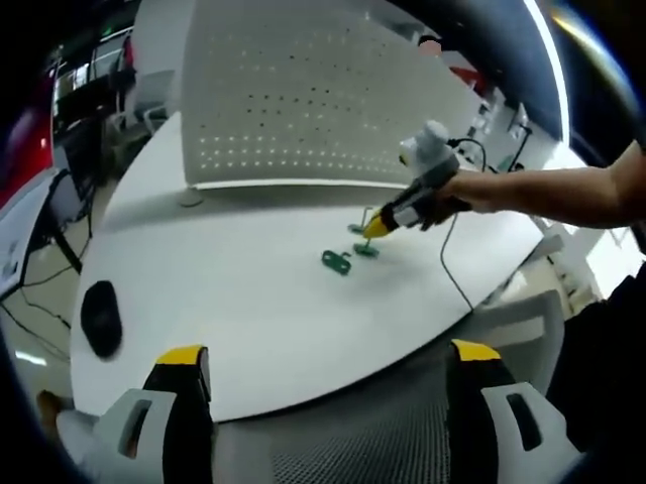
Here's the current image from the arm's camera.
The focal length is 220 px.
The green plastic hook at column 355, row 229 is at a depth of 38.0 cm.
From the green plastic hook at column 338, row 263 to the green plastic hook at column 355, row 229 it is 10.2 cm.
